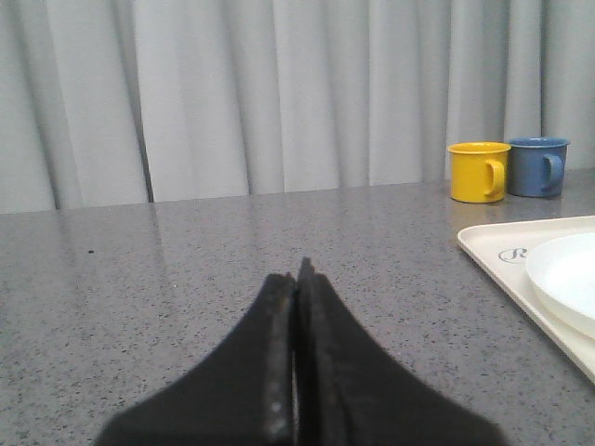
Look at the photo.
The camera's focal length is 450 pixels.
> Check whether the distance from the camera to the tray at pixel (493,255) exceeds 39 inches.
Nope
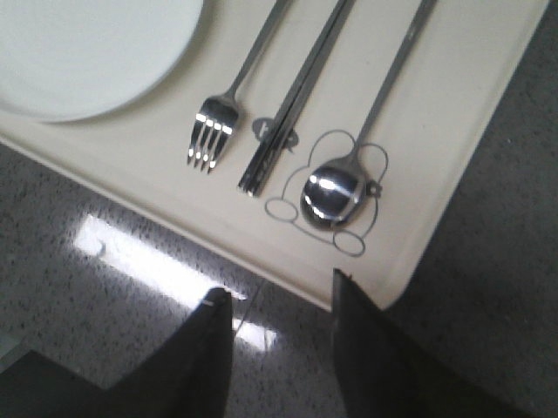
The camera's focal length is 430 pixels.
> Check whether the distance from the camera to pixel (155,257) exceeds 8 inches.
Yep
